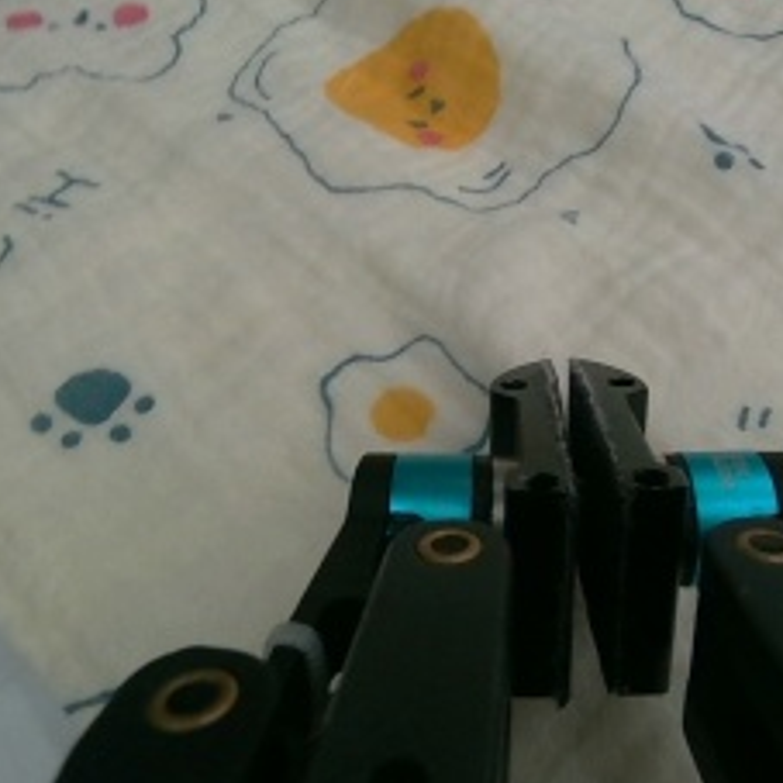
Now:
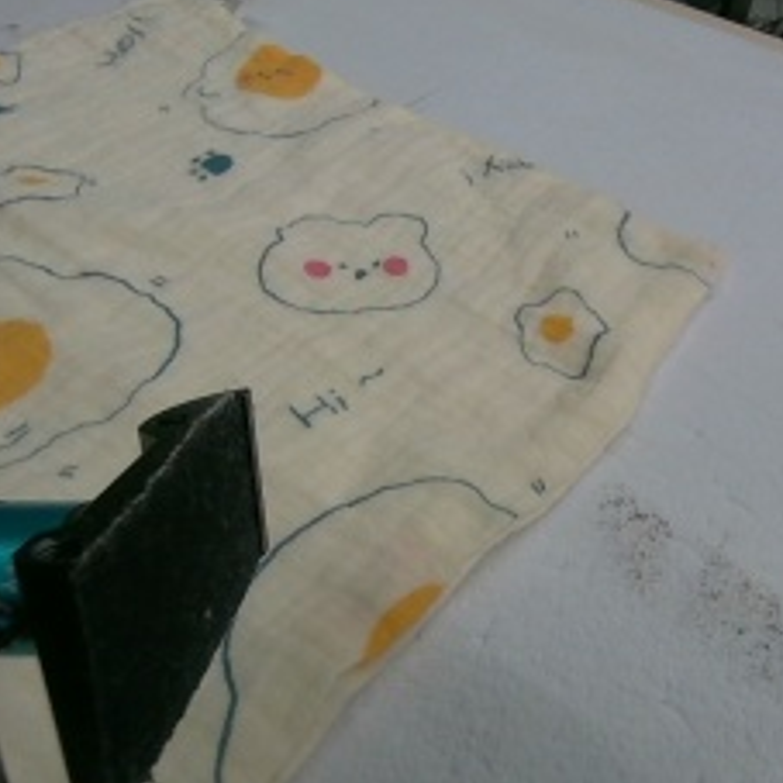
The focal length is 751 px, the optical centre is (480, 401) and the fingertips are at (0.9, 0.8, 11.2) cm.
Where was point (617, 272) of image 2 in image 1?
out of view
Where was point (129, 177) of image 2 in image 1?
out of view
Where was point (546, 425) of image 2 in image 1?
out of view
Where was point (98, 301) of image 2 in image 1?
[516, 26]
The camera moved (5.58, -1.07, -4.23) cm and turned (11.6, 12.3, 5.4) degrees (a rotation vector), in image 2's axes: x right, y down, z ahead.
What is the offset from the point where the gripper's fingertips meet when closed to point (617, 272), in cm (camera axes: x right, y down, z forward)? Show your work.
Match in image 1: out of view, so can't triangulate
Estimated depth ≈ 23.8 cm
Right of the camera = (x - centre x) * depth / focal length = (617 - 480) * 23.8 / 751 = 4.3 cm
Down from the camera = (y - centre y) * depth / focal length = (272 - 401) * 23.8 / 751 = -4.1 cm
From the fingertips = (right, down, depth) - fingertips = (4.3, -4.1, 23.8) - (0.9, 0.8, 11.2) = (3.4, -4.9, 12.6) cm
Between the fingers? no
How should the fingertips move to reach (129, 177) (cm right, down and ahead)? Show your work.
Match in image 1: out of view, so can't triangulate
Estimated depth ≈ 24.9 cm
Right of the camera = (x - centre x) * depth / focal length = (129 - 480) * 24.9 / 751 = -11.6 cm
Down from the camera = (y - centre y) * depth / focal length = (177 - 401) * 24.9 / 751 = -7.4 cm
From the fingertips = (right, down, depth) - fingertips = (-11.6, -7.4, 24.9) - (0.9, 0.8, 11.2) = (-12.5, -8.2, 13.7) cm
Between the fingers? no
